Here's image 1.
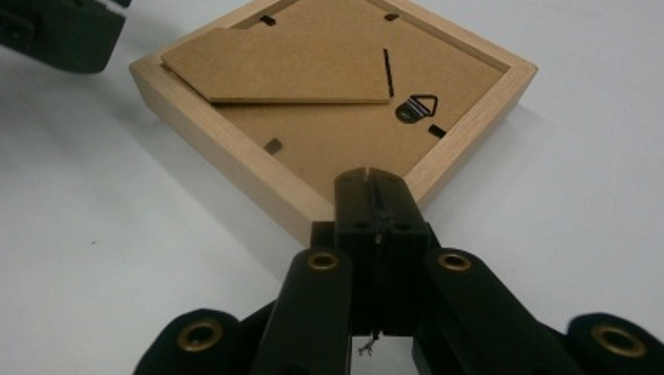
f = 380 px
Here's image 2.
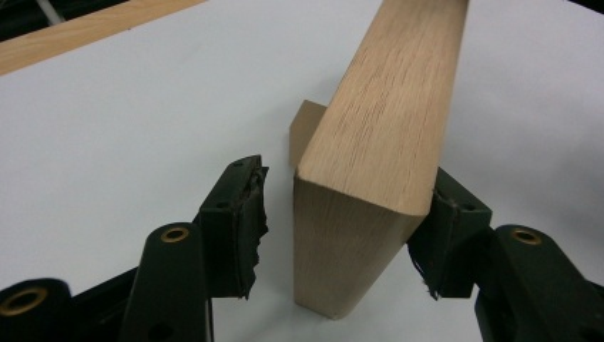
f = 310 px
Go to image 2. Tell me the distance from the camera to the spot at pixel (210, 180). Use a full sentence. The spot at pixel (210, 180) lies at roughly 20.7 cm from the camera.
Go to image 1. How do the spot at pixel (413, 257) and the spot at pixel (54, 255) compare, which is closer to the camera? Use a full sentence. From the camera's viewpoint, the closer of the spot at pixel (413, 257) and the spot at pixel (54, 255) is the spot at pixel (413, 257).
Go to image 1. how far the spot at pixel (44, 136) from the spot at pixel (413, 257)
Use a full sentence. The spot at pixel (44, 136) and the spot at pixel (413, 257) are 17.5 cm apart.
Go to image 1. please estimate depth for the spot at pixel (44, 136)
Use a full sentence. From the look of it, the spot at pixel (44, 136) is 16.5 cm from the camera.
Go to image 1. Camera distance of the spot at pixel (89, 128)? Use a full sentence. Relative to the camera, the spot at pixel (89, 128) sits at a depth of 16.9 cm.
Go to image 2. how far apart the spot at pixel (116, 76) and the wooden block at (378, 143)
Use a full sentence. The distance of the spot at pixel (116, 76) from the wooden block at (378, 143) is about 27.9 cm.
